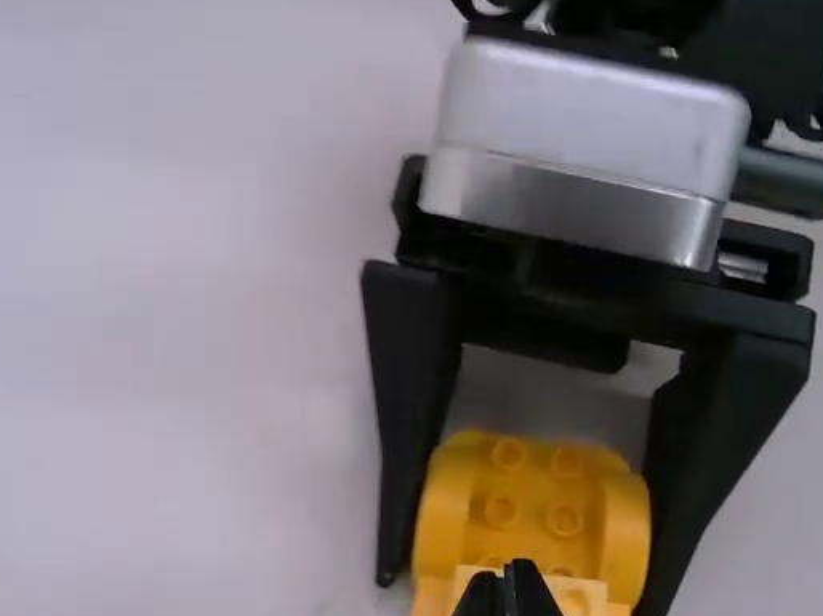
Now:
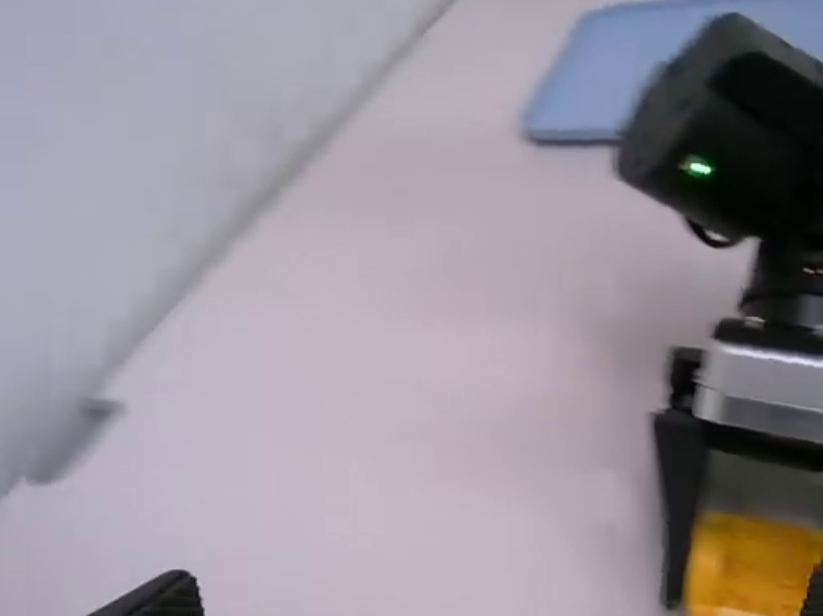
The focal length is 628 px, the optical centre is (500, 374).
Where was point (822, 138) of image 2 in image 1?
moved
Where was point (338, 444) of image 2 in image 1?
out of view
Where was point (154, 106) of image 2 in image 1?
out of view
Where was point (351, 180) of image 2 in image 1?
out of view
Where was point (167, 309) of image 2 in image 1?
out of view
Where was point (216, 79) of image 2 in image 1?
out of view
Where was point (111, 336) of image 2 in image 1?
out of view
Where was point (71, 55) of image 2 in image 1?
out of view
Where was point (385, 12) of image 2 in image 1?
out of view
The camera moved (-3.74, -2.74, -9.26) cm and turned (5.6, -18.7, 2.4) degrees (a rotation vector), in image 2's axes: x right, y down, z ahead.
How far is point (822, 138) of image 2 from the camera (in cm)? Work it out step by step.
Same point in image 1: it moved, so can't triangulate
Depth by eye ≈ 21.0 cm
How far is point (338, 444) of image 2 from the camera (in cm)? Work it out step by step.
Same point in image 1: out of view, so can't triangulate
Depth by eye ≈ 34.2 cm
